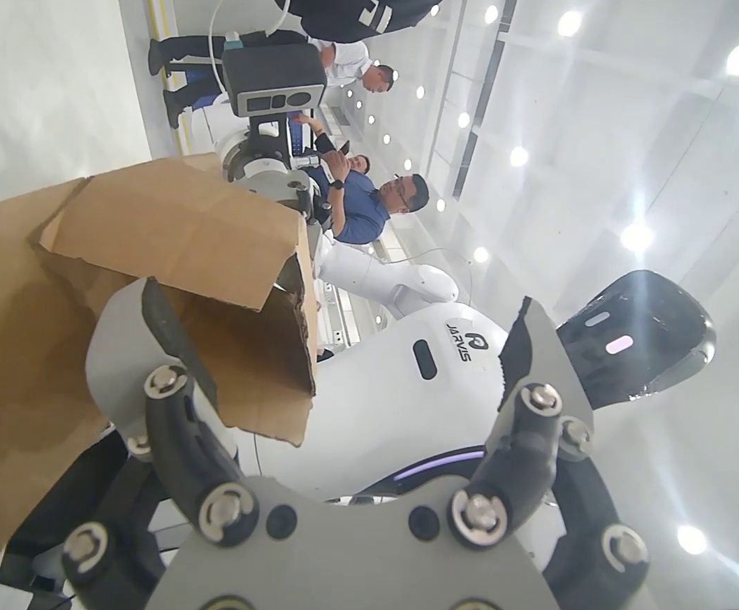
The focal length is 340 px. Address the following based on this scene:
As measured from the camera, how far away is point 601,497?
7.0 centimetres

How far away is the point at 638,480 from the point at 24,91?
16.472ft

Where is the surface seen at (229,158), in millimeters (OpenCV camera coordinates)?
(-133, -139, 303)

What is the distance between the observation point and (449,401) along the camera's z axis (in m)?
0.437

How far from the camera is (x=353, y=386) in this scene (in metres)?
0.496

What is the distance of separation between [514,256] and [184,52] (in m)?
4.420

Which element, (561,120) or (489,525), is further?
(561,120)

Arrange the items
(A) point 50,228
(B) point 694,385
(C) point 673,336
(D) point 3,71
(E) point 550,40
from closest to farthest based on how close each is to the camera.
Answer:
(A) point 50,228, (D) point 3,71, (C) point 673,336, (B) point 694,385, (E) point 550,40

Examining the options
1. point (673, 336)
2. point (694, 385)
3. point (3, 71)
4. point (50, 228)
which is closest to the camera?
point (50, 228)

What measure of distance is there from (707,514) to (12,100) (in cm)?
499.8

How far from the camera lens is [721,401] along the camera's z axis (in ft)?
9.453

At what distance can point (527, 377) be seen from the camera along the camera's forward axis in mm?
92

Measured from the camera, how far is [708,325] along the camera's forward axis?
0.445m

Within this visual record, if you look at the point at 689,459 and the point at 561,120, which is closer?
the point at 689,459

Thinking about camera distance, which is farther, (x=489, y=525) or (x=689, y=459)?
(x=689, y=459)

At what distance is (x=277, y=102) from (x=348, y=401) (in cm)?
38.3

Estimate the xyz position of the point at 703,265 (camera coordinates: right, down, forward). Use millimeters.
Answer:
(3289, -384, 3191)

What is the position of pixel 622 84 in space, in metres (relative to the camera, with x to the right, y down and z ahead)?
(2.683, -2.313, 3.315)

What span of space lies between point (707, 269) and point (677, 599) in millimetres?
3384

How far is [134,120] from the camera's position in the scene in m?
0.553

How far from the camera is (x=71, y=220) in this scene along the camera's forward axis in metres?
0.101

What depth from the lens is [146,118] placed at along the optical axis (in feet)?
6.779

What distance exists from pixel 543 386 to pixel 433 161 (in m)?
6.135
